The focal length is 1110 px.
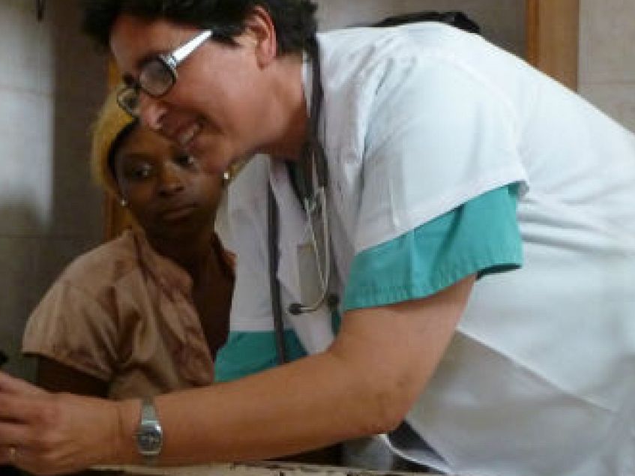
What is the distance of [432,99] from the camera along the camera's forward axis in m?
1.00

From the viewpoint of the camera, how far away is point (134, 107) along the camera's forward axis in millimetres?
1136

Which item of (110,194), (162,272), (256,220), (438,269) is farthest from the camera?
(110,194)

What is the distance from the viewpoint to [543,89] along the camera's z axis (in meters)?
1.13

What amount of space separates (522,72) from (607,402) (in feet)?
1.16

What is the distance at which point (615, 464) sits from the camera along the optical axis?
1.16 meters

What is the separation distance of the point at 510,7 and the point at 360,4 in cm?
36

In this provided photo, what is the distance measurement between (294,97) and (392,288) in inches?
11.2

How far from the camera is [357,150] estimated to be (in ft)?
3.43

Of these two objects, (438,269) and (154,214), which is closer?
(438,269)

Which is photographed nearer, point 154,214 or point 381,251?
point 381,251

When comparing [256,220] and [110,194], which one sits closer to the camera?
[256,220]

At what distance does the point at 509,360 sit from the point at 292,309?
247 mm

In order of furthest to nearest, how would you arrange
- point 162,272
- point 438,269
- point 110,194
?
point 110,194
point 162,272
point 438,269

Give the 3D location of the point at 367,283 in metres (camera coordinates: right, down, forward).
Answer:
(0.04, 0.04, 0.97)

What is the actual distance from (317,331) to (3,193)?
151cm

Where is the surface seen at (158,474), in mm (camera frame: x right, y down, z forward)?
(-160, 238, 1123)

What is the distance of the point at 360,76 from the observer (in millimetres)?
1065

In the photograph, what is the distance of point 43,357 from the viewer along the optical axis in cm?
179

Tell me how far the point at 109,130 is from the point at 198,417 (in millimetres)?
1067

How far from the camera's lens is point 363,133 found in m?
1.04

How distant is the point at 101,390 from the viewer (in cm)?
180

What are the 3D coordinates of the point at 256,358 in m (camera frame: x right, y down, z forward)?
(-0.07, 0.14, 1.31)
